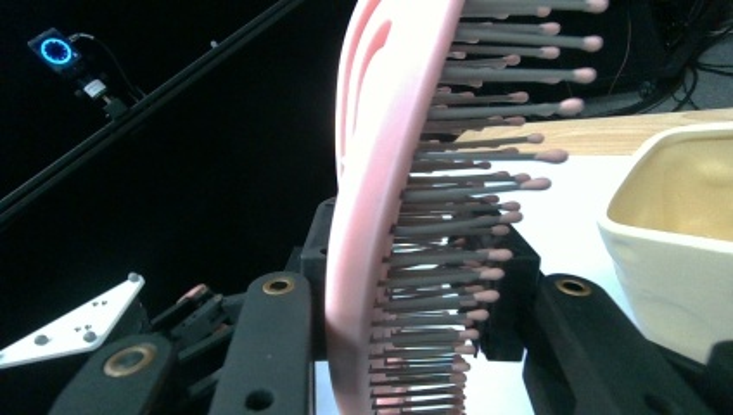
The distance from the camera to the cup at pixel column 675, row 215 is 21.9 centimeters.
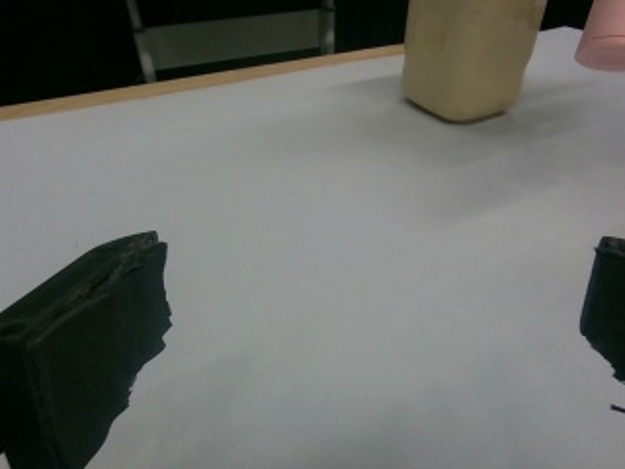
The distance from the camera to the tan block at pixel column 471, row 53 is 30.3 centimeters.
